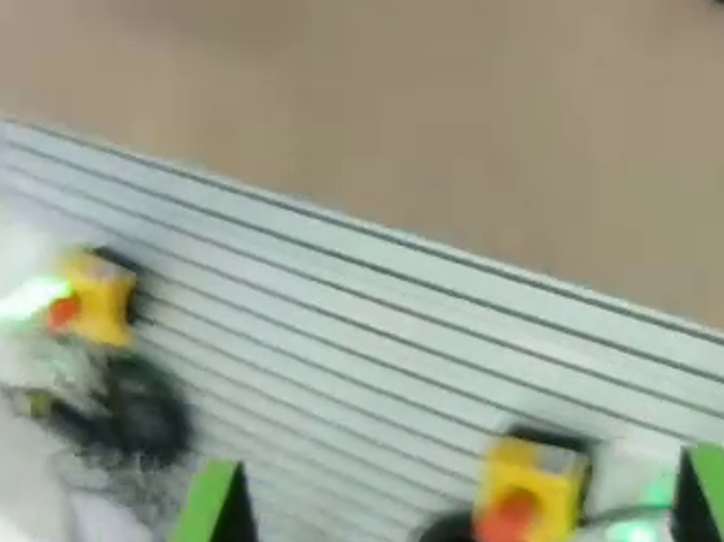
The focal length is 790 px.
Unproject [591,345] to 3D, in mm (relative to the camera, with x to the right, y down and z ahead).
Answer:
(171, 57, 580)

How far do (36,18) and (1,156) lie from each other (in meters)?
0.381

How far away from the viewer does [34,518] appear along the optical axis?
110.4 centimetres

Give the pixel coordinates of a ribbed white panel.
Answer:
(406, 339)

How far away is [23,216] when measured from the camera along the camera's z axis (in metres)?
0.916

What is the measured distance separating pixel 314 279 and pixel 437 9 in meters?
0.340

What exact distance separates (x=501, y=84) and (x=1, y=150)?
727 mm

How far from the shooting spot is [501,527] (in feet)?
1.839

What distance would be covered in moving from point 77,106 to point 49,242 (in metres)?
0.352

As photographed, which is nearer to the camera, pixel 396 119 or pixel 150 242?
pixel 396 119

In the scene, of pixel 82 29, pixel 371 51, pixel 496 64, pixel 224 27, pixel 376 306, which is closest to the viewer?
pixel 496 64

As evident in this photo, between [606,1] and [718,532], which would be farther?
[606,1]

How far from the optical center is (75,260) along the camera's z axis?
0.823 metres

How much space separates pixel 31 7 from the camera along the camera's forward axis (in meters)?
0.583

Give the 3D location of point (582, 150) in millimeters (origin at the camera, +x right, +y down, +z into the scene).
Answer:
(111, -61, 390)

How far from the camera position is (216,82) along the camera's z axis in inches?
19.82

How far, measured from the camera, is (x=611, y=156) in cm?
38.3

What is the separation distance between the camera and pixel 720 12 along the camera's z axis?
0.327m
